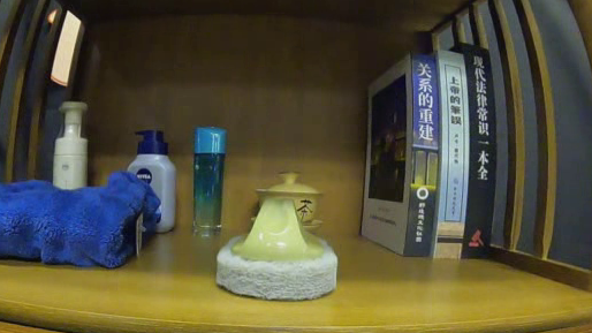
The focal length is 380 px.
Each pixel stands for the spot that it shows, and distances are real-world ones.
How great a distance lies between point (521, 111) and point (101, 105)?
0.562 meters

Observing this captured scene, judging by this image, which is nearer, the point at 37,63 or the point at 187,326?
the point at 187,326

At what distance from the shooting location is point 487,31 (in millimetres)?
423

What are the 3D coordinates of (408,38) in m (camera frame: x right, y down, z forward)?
(0.192, -0.257, 0.594)

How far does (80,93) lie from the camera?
512mm

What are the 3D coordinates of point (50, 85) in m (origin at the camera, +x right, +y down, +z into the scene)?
(-0.325, -0.146, 0.429)

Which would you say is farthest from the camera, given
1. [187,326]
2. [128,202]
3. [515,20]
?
[515,20]

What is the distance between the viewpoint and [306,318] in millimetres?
179

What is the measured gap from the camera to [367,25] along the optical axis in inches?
23.12

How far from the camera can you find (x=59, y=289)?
0.596 feet

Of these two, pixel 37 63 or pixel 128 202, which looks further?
pixel 37 63

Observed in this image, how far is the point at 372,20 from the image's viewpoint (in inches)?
22.48

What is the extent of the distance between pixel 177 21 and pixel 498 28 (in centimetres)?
46.0

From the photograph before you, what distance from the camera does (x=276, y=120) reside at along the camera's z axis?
558mm

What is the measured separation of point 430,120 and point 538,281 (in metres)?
0.216

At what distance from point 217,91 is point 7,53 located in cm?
30.7

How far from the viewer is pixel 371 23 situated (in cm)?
58.2
